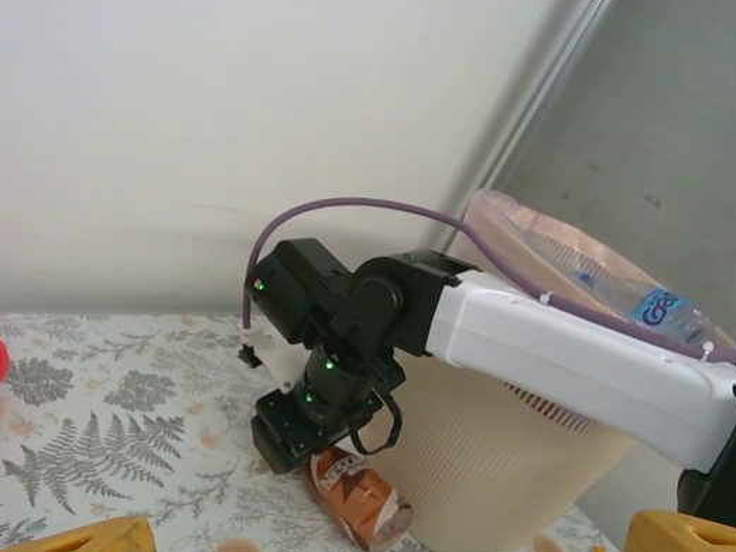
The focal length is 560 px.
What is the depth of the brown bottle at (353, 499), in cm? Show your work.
Actual size: about 6.0 cm
Opposite edges: (333, 520), (379, 474)
Size in the image = sqrt((379 - 333)^2 + (520 - 474)^2) = 65 px
Distance = focal length * actual size / size in the image = 560 * 6.0 / 65 = 51.7 cm
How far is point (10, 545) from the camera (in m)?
0.382
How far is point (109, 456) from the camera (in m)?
0.473
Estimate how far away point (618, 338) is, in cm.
32.3
